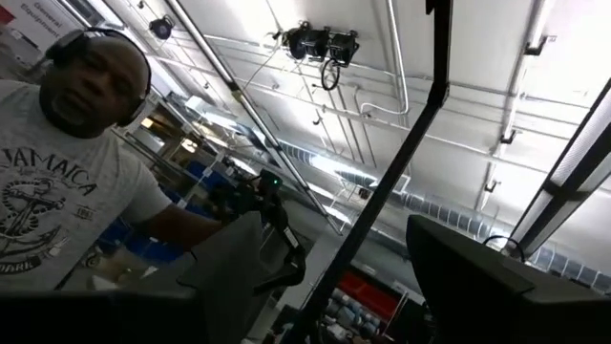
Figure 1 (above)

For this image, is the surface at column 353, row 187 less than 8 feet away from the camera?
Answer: No
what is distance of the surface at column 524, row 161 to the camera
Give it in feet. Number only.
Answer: 8.7
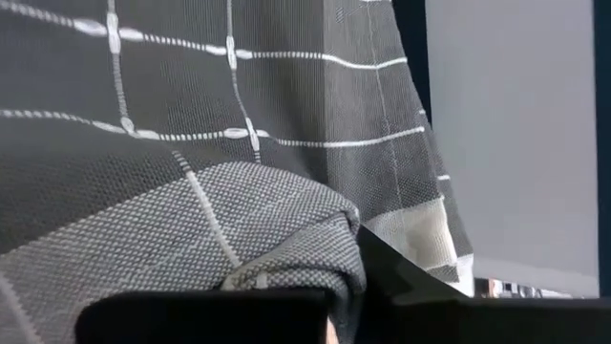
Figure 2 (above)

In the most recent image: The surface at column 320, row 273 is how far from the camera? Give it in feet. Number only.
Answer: 0.2
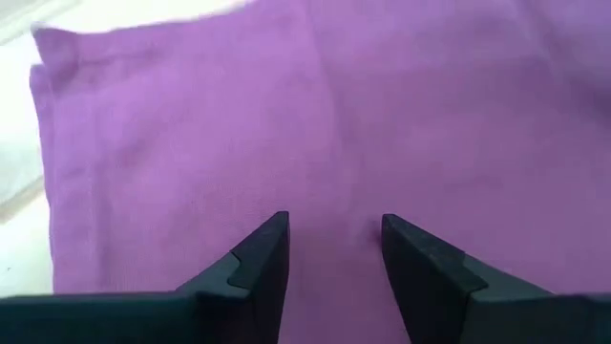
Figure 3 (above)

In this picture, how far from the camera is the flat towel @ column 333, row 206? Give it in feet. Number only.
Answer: 0.4
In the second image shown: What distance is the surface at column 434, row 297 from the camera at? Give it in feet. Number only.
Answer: 0.2
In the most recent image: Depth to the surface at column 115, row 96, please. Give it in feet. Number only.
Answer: 0.4
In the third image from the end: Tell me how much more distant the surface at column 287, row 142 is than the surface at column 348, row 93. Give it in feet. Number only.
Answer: 4.6
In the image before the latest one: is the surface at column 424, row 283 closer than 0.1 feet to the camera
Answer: No
